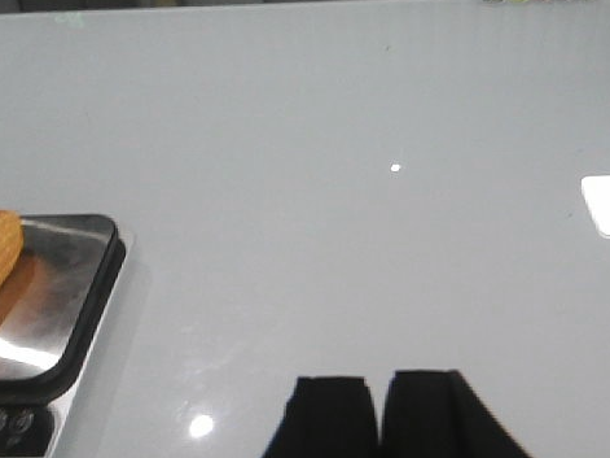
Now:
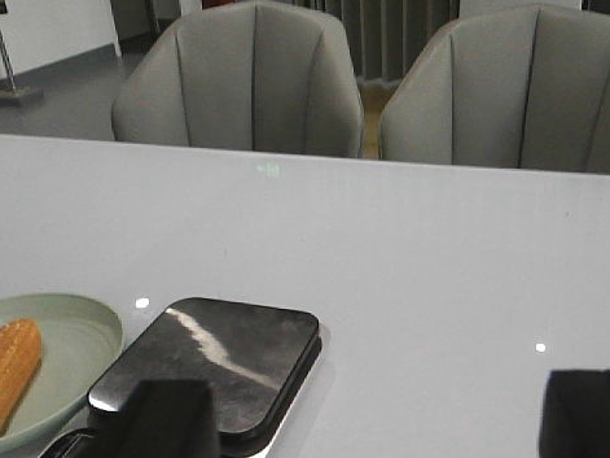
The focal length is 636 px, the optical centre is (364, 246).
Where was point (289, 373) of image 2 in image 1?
[87, 293]
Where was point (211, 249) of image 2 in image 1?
out of view
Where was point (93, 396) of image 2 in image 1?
out of view
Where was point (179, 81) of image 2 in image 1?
out of view
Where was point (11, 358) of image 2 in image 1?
out of view
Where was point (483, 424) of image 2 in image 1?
[321, 299]
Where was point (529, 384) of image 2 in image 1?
[363, 246]
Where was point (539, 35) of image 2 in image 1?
out of view
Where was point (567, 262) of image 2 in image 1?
[392, 102]
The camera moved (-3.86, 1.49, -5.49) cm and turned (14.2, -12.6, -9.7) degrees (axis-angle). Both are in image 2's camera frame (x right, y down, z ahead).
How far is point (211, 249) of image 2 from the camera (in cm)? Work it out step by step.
Match in image 1: out of view, so can't triangulate
Estimated depth ≈ 72.3 cm
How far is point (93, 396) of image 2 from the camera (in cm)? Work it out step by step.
Match in image 1: out of view, so can't triangulate
Estimated depth ≈ 44.9 cm
